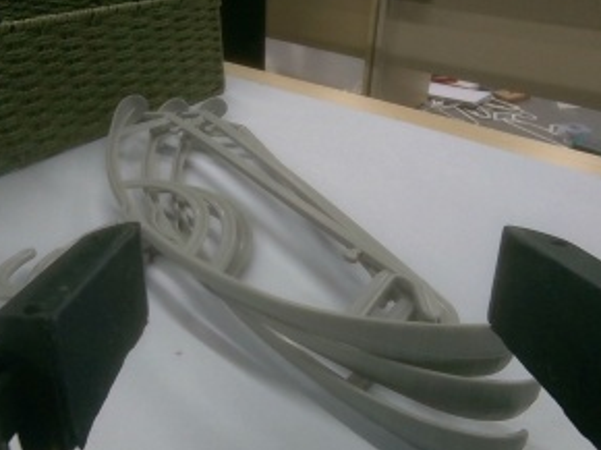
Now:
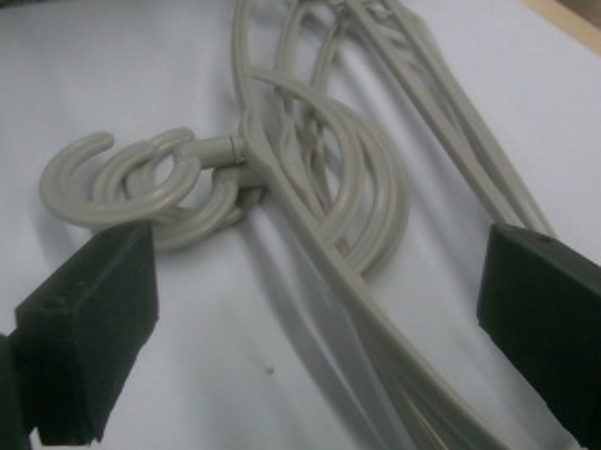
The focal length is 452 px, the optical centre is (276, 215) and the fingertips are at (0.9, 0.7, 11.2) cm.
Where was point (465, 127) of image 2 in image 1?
[289, 184]
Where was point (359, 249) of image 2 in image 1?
[222, 262]
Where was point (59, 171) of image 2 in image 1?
out of view
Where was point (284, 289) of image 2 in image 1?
[180, 305]
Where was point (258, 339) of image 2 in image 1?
[167, 338]
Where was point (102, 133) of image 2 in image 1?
[26, 249]
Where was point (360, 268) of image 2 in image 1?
[223, 268]
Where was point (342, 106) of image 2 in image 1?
[196, 188]
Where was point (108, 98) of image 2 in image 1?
[24, 233]
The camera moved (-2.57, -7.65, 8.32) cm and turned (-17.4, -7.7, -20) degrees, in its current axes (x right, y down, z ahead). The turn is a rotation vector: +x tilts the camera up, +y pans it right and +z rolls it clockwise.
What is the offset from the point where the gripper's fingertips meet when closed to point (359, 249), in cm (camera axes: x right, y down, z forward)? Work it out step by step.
In image 1: (222, 262)
Lens distortion: small
Without the rotation = (222, 262) rotated by (17.4, 7.7, 20) degrees = (293, 115)
Disparity in y = 115 − 249 = -134 px
Pixels from centre = 115 − 215 = -100 px
Depth = (focal length × move down − pixels from centre × move ahead) / disparity = (452 × (-7.65) − (-100) × 8.32) / (-134) = (-3457.8 − (-832)) / (-134) = -2625.8 / (-134) = 19.6 cm
Right of the camera = (x − centre x) × depth / focal length = (359 − 276) × 19.6 / 452 = 3.6 cm
Down from the camera = (y − centre y) × depth / focal length = (249 − 215) × 19.6 / 452 = 1.5 cm
From the fingertips = (right, down, depth) − fingertips = (3.6, 1.5, 19.6) − (0.9, 0.7, 11.2) = (2.7, 0.8, 8.4) cm
Is that point where the fingertips would close? no
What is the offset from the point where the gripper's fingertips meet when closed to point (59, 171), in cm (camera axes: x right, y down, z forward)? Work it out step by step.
In image 1: out of view, so can't triangulate
Estimated depth ≈ 19.2 cm
Right of the camera = (x − centre x) × depth / focal length = (59 − 276) × 19.2 / 452 = -9.2 cm
Down from the camera = (y − centre y) × depth / focal length = (171 − 215) × 19.2 / 452 = -1.9 cm
From the fingertips = (right, down, depth) − fingertips = (-9.2, -1.9, 19.2) − (0.9, 0.7, 11.2) = (-10.1, -2.6, 8.0) cm
Is that point where the fingertips would close? no
